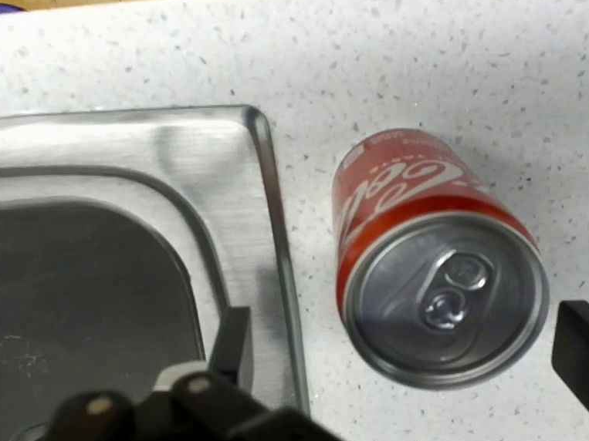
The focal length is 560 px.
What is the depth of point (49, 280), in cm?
41.4
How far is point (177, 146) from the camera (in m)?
0.236
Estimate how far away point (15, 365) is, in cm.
45.1
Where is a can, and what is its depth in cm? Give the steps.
Position in the image: (441, 274)
Opposite edges: (349, 335), (493, 198)
Span in the image = √((493 − 349)² + (335 − 198)²) = 199 px
True span ≈ 5.2 cm
Distance from the camera = focal length × true span / span in the image = 560 × 5.2 / 199 = 14.6 cm
